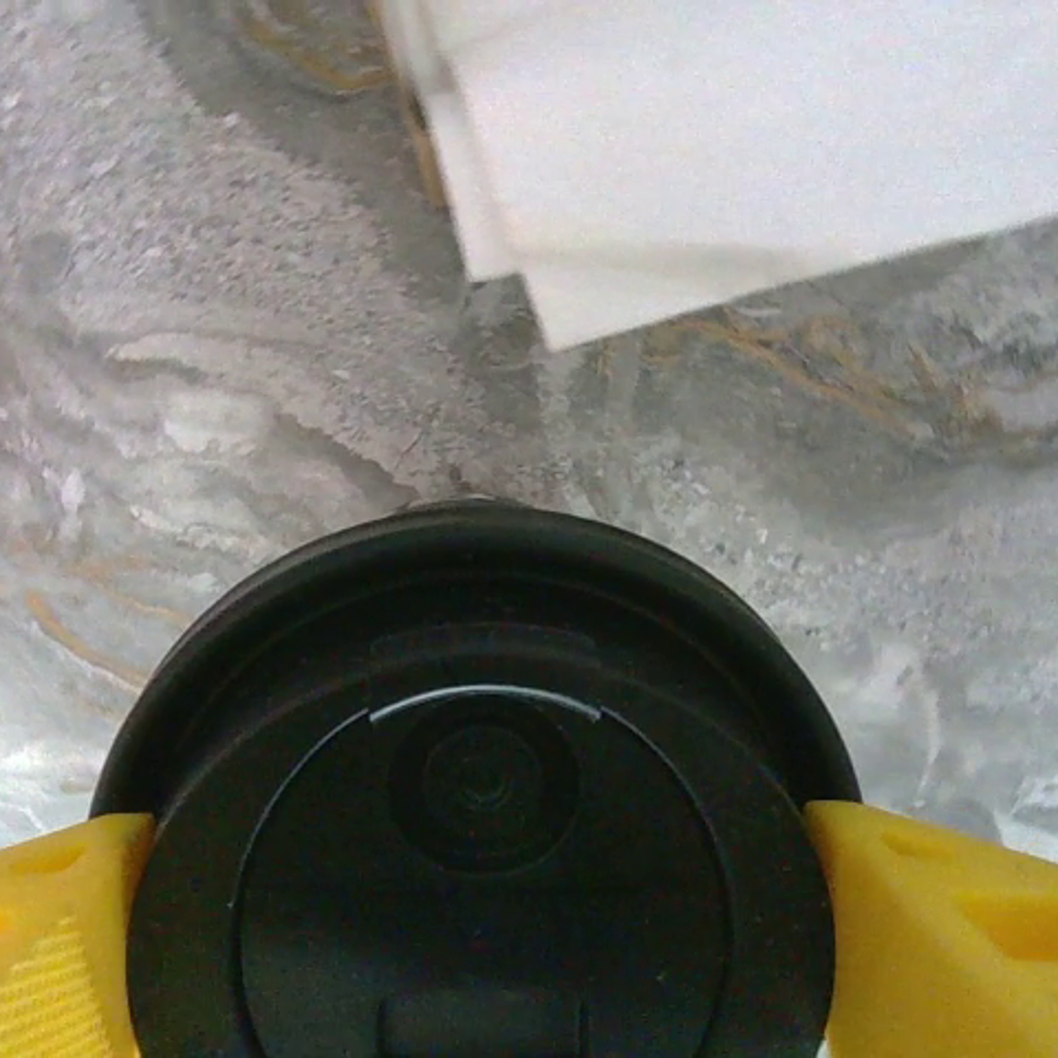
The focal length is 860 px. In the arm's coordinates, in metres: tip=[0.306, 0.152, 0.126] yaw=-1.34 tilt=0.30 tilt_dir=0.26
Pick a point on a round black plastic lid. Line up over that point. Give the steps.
Round black plastic lid: pixel (477, 728)
Going straight down, the gripper lands at: (477, 855)
Error right in the image ~ 0.000 m
Error up in the image ~ 0.017 m
Image right, in the arm's axes = (cos(yaw), sin(yaw)) = (cos(-1.34), sin(-1.34)) = (0.229, -0.973)
Image up, in the arm's axes = (-sin(yaw), cos(yaw)) = (0.973, 0.229)
Move = error right * image right + error up * image up = 0.000 * (0.229, -0.973) + 0.017 * (0.973, 0.229) = (0.017, 0.004) m
Goal = tip + move = (0.306, 0.152) + (0.017, 0.004) = (0.323, 0.156) m
Length of the move = sqrt(0.017**2 + 0.004**2) = 0.017 m
Lined up already (within 0.02 m)? 0.017 < 0.02, so yes
